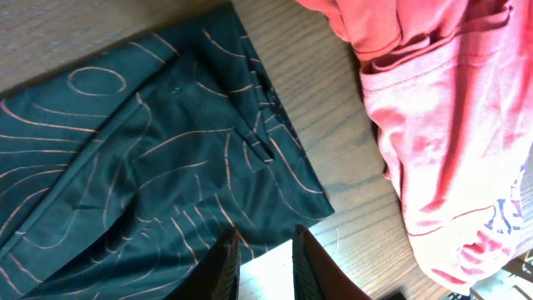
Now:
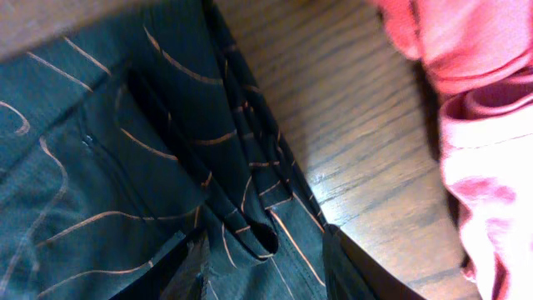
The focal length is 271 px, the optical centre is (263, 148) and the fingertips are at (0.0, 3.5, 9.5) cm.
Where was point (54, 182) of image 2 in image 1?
[144, 120]
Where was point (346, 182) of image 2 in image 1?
[312, 118]
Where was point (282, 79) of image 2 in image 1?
[273, 54]
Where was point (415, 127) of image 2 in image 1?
[350, 83]
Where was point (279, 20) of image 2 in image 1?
[270, 19]
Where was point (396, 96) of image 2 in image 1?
[338, 63]
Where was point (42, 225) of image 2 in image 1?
[135, 148]
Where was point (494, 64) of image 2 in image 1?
[382, 44]
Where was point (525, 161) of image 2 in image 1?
[405, 97]
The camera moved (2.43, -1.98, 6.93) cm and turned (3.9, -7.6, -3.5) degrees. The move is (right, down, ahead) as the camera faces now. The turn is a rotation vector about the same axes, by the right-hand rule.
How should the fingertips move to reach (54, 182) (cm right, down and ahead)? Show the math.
Match in image 1: (144, 120)
Lens distortion: small
With the camera's turn undone = (144, 120) rotated by (-3.9, 7.6, 3.5) degrees = (186, 134)
Shift in x = 186 − 54 = 132 px
Pixels from centre = 186 − 263 = -77 px
Depth = (focal length × move right − pixels from centre × move ahead) / shift = (271 × 2.43 − (-77) × 6.93) / 132 = (658.53 − (-533.61)) / 132 = 1192.14 / 132 = 9.0 cm
Right of the camera = (x − centre x) × depth / focal length = (54 − 263) × 9.0 / 271 = -6.9 cm
Down from the camera = (y − centre y) × depth / focal length = (182 − 148) × 9.0 / 271 = 1.1 cm
Offset = (right, down, depth) − fingertips = (-6.9, 1.1, 9.0) − (0.0, 3.5, 9.5) = (-6.9, -2.4, -0.5) cm
Between the fingers? no
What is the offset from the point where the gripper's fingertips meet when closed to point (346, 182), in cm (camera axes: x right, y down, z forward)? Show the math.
Match in image 1: (312, 118)
Lens distortion: small
With the camera's turn undone = (312, 118) rotated by (-3.9, 7.6, 3.5) degrees = (351, 140)
Shift in y = 140 − 182 = -42 px
Pixels from centre = 140 − 148 = -8 px
Depth = (focal length × move down − pixels from centre × move ahead) / shift = (271 × (-1.98) − (-8) × 6.93) / (-42) = (-536.58 − (-55.44)) / (-42) = -481.14 / (-42) = 11.5 cm
Right of the camera = (x − centre x) × depth / focal length = (346 − 263) × 11.5 / 271 = 3.5 cm
Down from the camera = (y − centre y) × depth / focal length = (182 − 148) × 11.5 / 271 = 1.4 cm
Offset = (right, down, depth) − fingertips = (3.5, 1.4, 11.5) − (0.0, 3.5, 9.5) = (3.5, -2.1, 2.0) cm
Between the fingers? no
